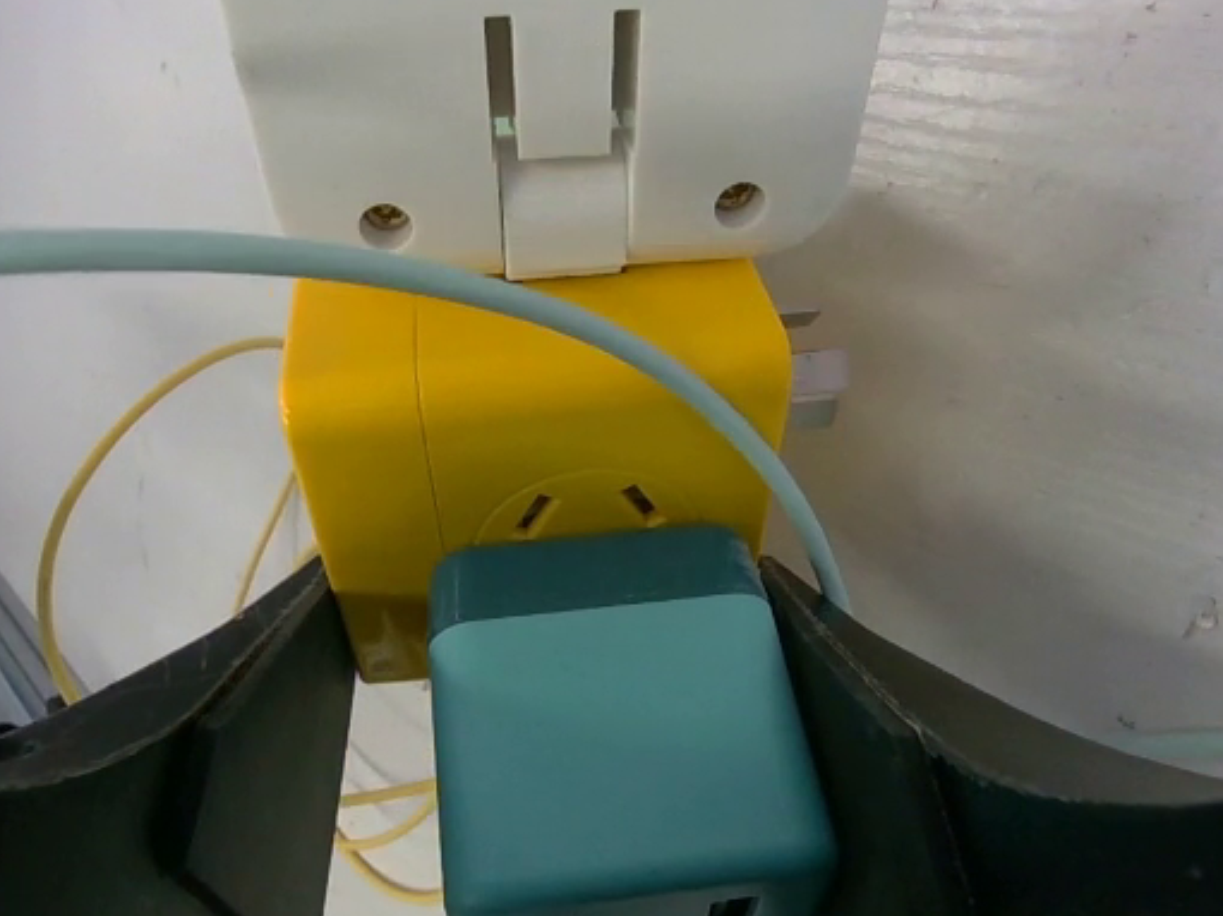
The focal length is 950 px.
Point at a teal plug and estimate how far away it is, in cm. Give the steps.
Position in the image: (634, 816)
Opposite edges: (437, 769), (802, 729)
Size in pixels = sqrt((802 - 437)^2 + (769 - 729)^2) = 367 px
Physical size: about 3.9 cm
Depth = focal length * physical size / size in pixels = 950 * 3.9 / 367 = 10.1 cm
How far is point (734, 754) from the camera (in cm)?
9.8
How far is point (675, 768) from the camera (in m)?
0.10
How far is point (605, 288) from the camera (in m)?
0.11
